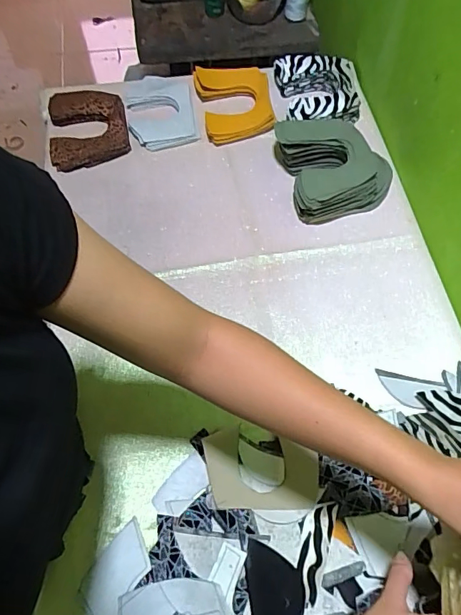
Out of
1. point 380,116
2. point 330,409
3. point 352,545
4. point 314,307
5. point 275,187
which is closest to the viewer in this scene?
point 330,409

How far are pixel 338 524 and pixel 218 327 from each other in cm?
31.2

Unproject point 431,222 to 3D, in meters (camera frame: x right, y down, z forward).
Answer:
(0.324, -0.138, 0.717)

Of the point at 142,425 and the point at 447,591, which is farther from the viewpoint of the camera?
the point at 142,425

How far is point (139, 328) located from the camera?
318mm

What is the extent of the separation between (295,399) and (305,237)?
43.1 centimetres

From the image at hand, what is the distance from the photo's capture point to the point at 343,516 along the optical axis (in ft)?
1.702

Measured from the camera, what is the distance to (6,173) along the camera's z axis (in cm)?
24.5

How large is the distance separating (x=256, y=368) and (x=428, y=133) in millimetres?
522

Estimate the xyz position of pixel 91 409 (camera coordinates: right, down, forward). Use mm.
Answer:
(-183, 134, 588)

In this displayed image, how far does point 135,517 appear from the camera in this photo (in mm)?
540

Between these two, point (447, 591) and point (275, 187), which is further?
point (275, 187)

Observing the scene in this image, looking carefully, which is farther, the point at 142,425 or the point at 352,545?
the point at 142,425

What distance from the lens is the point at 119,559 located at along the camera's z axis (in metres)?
0.514

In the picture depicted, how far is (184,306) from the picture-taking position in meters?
0.354

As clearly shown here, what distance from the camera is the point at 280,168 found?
783 mm

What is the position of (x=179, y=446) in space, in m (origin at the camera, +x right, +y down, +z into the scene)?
(-0.066, 0.180, 0.575)

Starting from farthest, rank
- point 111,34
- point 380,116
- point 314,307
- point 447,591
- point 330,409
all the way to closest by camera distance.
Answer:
point 111,34 > point 380,116 > point 314,307 > point 447,591 > point 330,409

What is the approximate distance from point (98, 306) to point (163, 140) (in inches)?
23.59

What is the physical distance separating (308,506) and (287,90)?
0.724 metres

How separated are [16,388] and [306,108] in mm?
731

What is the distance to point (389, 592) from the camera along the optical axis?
390mm

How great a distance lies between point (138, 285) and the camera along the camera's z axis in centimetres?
31.6
